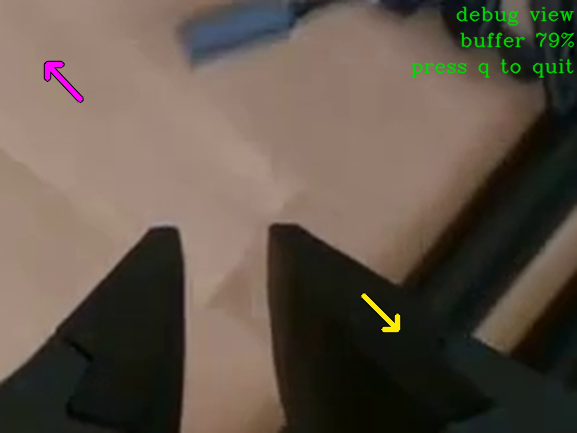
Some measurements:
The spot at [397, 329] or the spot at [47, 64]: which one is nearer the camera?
The spot at [397, 329]
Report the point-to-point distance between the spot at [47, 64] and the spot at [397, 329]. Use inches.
About 6.8 in
